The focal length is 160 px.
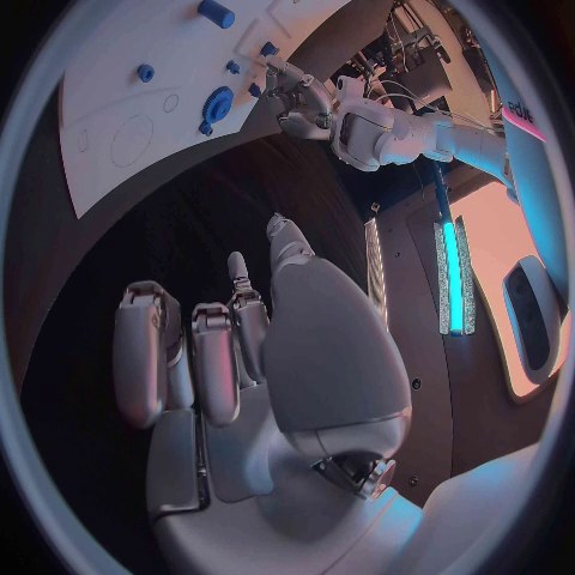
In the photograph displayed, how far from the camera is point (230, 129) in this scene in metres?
0.306

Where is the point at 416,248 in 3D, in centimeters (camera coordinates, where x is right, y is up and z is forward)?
(167.4, 39.0, 160.2)

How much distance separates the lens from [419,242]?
159.8cm

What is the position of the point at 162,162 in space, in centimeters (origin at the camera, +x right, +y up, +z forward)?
(-20.7, 17.1, 19.7)

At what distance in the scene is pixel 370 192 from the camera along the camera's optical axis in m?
2.527

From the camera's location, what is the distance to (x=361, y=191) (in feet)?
8.404

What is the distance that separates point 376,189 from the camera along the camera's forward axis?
248.6 cm

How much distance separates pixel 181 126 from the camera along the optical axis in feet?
0.560

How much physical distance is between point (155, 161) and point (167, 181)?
8.3 cm

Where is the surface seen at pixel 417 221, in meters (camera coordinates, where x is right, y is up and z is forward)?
(1.979, 0.783, 1.816)

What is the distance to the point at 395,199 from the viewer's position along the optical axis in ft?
8.009

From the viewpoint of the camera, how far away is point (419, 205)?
193.1 cm

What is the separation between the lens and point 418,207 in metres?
1.928
